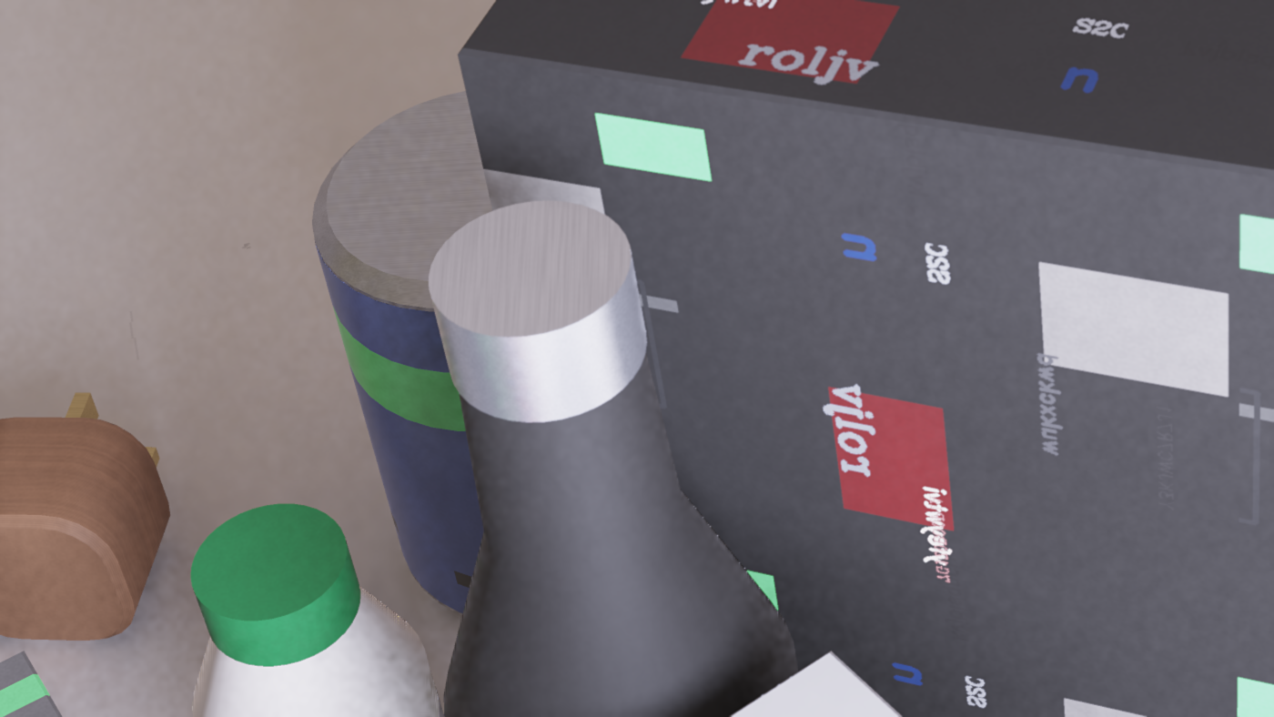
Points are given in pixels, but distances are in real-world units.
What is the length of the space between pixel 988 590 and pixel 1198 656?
0.118 feet

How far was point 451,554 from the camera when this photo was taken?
26.23 inches

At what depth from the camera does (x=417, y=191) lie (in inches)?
24.85

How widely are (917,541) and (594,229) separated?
0.091 m

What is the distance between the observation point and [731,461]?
0.484 metres

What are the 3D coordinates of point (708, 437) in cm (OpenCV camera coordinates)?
(1.2, 1.3, 48.2)

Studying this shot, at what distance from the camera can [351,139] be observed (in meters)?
0.830

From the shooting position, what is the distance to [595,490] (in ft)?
1.418

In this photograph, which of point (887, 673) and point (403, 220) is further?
point (403, 220)

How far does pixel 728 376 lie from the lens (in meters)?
0.470

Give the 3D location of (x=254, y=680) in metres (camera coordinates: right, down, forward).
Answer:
(-0.072, 0.061, 0.544)

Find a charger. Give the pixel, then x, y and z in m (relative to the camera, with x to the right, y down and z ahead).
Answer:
[75,524], at (-0.130, 0.039, 0.669)

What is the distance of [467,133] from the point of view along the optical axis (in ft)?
2.113

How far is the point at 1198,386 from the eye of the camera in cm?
42.9

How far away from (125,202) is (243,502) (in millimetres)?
134

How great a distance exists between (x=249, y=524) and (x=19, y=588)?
155 millimetres

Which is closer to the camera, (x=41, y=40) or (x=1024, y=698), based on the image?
(x=1024, y=698)

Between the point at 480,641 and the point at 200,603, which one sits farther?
the point at 200,603
